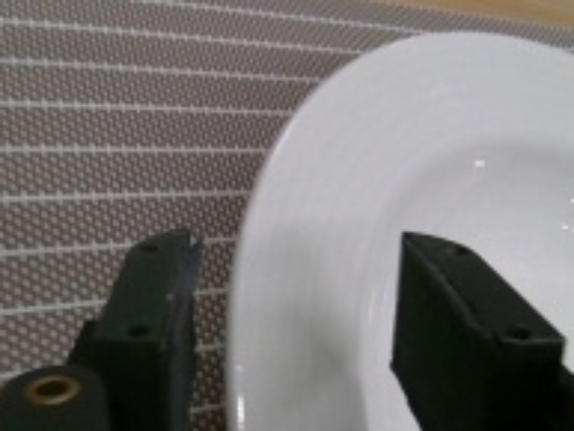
The distance between the camera and point [141, 343] comes out to 3 in.
As far as I can tell, point [168, 129] is 6 in from the camera.
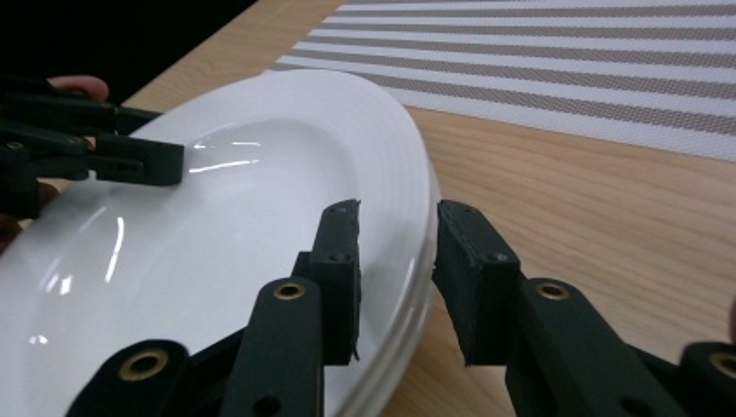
The distance between the camera and point [82, 266] comes out to 8 in.
As far as I can tell, point [387, 42] is 12 in from the camera.
